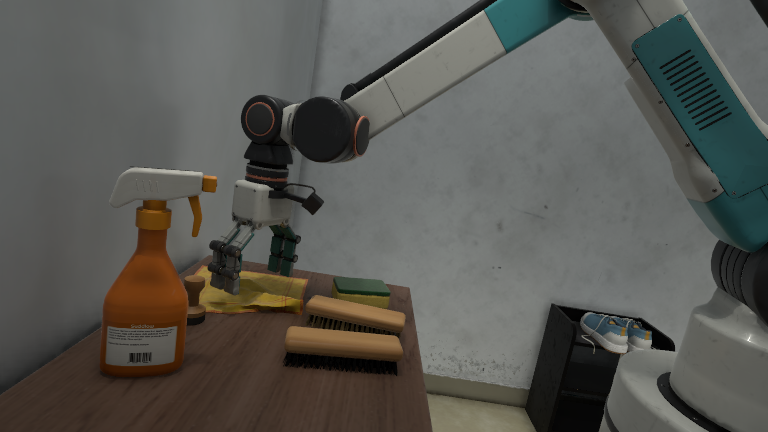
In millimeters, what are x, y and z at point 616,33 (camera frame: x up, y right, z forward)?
(199, 253, 473)

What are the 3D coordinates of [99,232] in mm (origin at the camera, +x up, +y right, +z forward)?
(-21, -354, 540)

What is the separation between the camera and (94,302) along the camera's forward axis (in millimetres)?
554

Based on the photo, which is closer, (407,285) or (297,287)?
(297,287)

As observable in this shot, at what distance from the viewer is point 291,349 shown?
527 mm

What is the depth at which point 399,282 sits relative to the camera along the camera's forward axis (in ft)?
6.28

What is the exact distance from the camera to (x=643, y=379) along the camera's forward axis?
1.832 feet

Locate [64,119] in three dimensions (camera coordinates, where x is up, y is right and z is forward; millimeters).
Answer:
(100, -331, 450)

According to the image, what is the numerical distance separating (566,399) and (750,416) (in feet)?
5.74

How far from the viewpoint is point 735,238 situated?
46.1 cm

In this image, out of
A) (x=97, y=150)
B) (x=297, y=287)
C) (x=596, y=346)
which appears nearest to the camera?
(x=97, y=150)

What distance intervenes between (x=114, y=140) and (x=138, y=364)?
0.27 m

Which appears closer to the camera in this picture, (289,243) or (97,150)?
(97,150)

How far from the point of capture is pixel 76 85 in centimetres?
45.9

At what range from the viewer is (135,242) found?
62.8 cm

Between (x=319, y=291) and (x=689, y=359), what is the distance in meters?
0.56

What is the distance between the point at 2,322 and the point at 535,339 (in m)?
1.92

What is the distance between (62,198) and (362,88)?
415mm

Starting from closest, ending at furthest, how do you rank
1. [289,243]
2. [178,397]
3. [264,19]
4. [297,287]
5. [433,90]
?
[178,397] < [433,90] < [289,243] < [297,287] < [264,19]

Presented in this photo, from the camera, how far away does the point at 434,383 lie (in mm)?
1991

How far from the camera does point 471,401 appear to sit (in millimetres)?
1994

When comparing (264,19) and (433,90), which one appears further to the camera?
(264,19)

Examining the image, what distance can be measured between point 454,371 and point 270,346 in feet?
5.21
